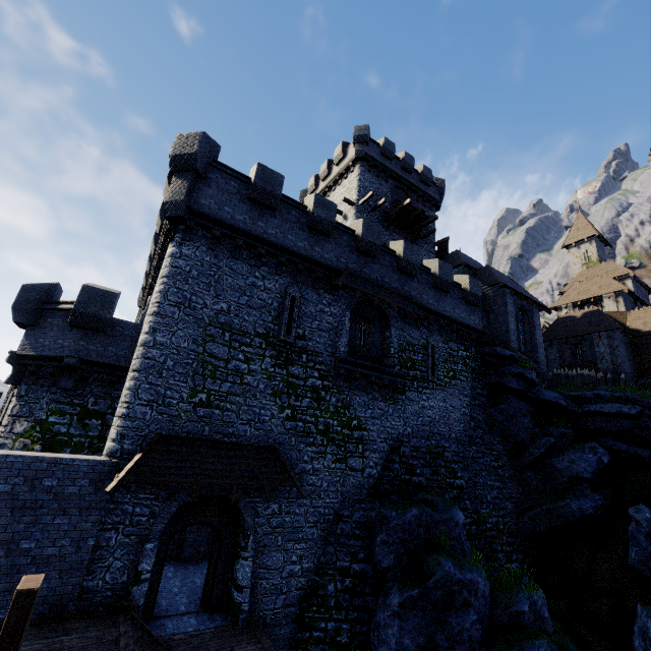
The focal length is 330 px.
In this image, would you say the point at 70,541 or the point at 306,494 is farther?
the point at 306,494

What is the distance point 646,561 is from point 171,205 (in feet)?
83.2

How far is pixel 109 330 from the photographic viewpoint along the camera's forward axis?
14617 millimetres

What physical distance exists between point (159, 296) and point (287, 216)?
6.85 meters

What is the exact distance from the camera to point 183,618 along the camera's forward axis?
35.0 ft

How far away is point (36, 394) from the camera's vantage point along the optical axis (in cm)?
1398

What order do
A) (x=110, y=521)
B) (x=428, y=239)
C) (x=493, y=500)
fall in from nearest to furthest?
1. (x=110, y=521)
2. (x=493, y=500)
3. (x=428, y=239)

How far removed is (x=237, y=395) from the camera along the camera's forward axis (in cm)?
1259

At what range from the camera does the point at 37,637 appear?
7.74m

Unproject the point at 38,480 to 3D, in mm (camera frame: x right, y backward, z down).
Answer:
(-7959, -9016, 4297)

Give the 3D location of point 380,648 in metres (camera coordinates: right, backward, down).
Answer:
(1.84, -10.81, 10.73)

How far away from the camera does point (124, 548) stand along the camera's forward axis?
9.74 meters

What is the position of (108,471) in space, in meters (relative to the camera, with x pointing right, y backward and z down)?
(-6.59, -9.88, 4.43)

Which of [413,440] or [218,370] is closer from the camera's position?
[218,370]

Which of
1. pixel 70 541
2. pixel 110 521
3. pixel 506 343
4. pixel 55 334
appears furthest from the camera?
pixel 506 343

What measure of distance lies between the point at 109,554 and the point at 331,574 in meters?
7.78

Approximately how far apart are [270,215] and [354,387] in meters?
8.87

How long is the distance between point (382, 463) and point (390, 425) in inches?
71.1

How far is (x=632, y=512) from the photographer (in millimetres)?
15203

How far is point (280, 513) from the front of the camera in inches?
489

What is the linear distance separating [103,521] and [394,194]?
3034 centimetres

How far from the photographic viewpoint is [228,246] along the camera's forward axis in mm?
13852

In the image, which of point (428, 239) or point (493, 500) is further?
point (428, 239)
